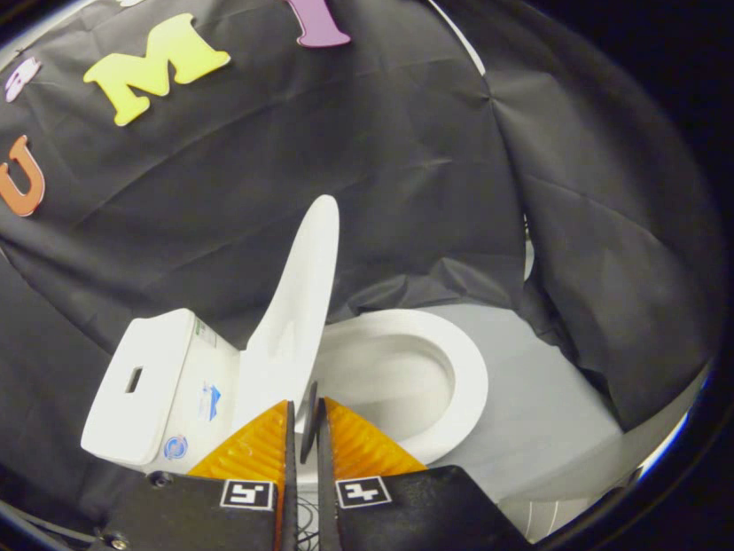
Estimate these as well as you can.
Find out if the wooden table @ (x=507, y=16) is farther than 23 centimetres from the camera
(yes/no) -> Not found.
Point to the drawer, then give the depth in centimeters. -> Drawer not visible.
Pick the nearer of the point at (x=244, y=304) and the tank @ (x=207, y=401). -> tank @ (x=207, y=401)
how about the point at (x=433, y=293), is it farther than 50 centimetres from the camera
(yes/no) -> Yes.
